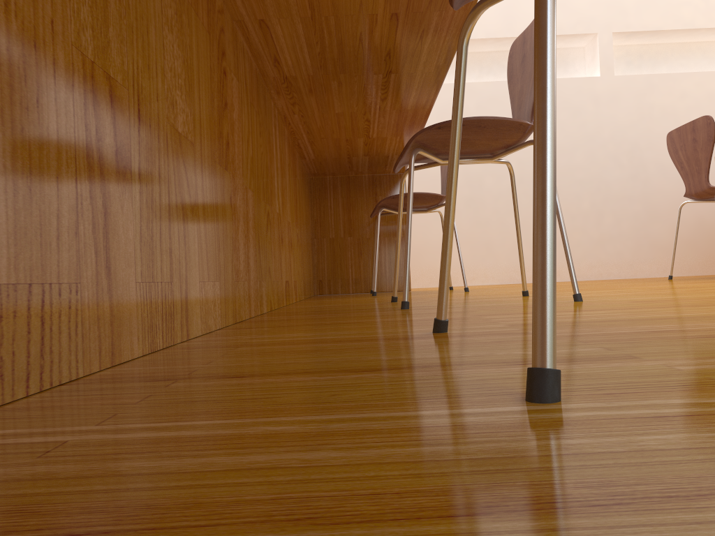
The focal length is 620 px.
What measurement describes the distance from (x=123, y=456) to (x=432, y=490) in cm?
13

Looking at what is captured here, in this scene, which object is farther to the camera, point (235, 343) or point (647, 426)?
point (235, 343)

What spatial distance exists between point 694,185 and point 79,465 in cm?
302

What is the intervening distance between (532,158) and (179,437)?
12.0 ft

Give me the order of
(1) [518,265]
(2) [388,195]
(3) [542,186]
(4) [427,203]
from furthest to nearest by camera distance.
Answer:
(1) [518,265] > (2) [388,195] > (4) [427,203] > (3) [542,186]

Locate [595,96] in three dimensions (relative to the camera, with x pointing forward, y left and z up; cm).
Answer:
(367, -141, 102)

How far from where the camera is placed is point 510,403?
31 cm

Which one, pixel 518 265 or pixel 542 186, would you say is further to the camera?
pixel 518 265

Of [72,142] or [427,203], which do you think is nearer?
[72,142]

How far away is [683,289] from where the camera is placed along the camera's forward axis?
163cm

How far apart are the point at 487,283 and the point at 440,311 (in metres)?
3.02

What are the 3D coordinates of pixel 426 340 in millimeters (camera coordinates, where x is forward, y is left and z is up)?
(631, -70, -74)

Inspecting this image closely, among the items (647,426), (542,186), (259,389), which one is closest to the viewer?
(647,426)

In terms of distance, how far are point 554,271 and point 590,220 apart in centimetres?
358

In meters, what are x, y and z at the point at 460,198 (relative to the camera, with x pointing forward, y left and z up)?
(3.66, -0.61, 0.41)

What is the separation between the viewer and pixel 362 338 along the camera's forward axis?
0.69 m

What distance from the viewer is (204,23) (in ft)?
3.03

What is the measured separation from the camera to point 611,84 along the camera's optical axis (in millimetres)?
3674

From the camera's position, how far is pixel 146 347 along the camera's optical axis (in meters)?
0.62

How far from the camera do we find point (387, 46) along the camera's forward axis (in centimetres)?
131

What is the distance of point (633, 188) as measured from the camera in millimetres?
3663

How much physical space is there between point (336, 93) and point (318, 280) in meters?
1.38

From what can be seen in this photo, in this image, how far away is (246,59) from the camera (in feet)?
4.23
